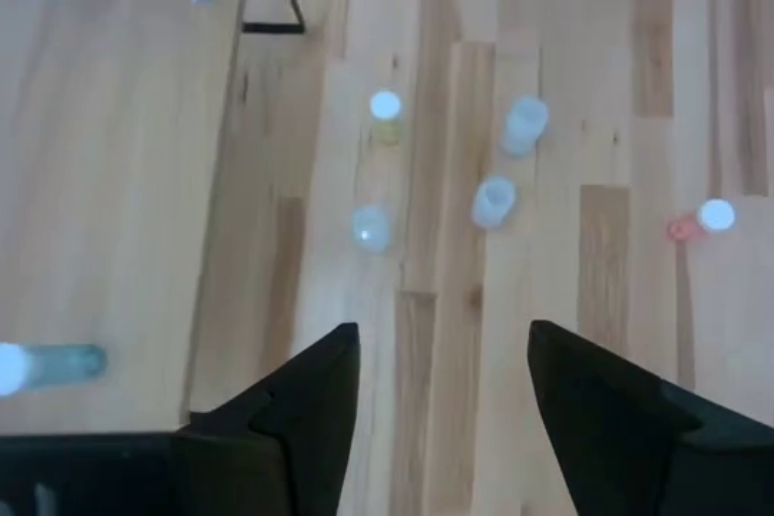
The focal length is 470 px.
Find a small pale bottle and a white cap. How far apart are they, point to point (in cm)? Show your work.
Small pale bottle: pixel (19, 367), depth ~ 23.8 cm
White cap: pixel (717, 212), depth ~ 37.8 cm
Difference in the image plane ~ 46.7 cm
Depth difference = 37.8 - 23.8 = 14.0 cm
Total distance = sqrt(difference in the image plane**2 + depth difference**2) = sqrt(46.7**2 + 14.0**2) = 48.8 cm
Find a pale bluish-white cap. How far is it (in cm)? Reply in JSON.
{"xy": [386, 105], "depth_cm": 40.7}
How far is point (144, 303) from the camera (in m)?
0.30
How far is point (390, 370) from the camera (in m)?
0.43
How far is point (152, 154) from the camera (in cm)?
31.4
